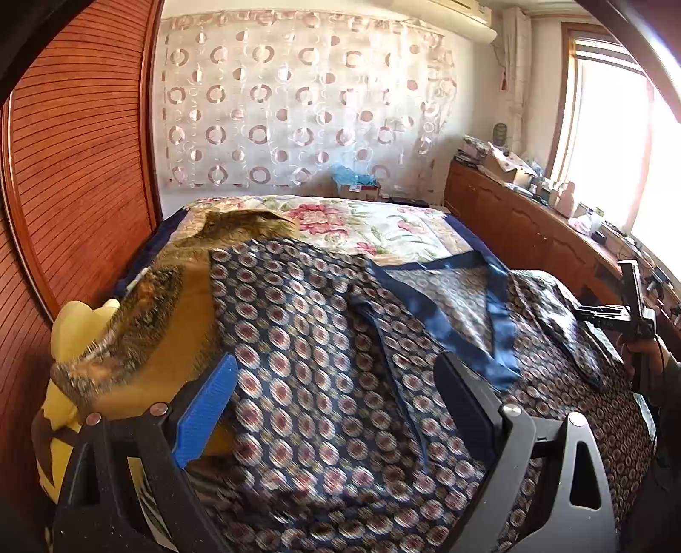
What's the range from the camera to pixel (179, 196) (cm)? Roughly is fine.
169cm
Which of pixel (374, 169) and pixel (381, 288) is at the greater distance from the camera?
pixel (374, 169)
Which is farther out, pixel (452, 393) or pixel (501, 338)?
pixel (501, 338)
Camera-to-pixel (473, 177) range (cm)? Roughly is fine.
166cm
